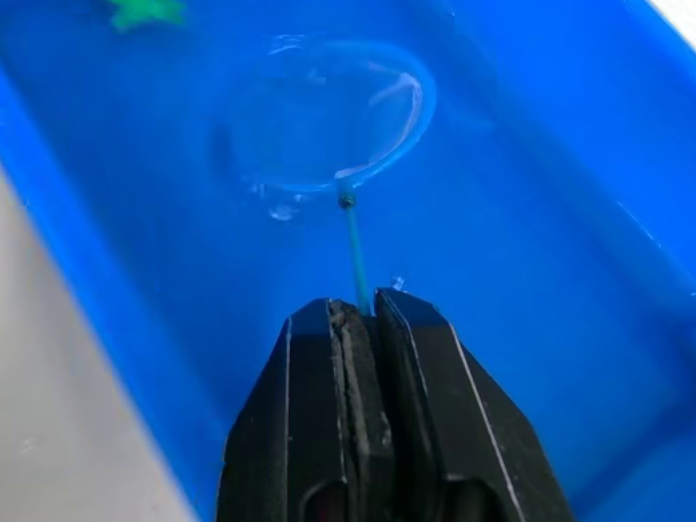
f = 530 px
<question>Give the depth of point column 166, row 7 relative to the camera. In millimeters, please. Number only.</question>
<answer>187</answer>
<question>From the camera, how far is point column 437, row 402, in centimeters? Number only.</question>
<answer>6</answer>
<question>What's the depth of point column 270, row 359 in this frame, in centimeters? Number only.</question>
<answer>7</answer>
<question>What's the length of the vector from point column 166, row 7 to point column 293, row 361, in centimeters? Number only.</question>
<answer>17</answer>
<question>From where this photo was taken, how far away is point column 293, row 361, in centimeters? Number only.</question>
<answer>7</answer>
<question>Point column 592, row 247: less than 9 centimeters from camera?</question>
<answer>No</answer>
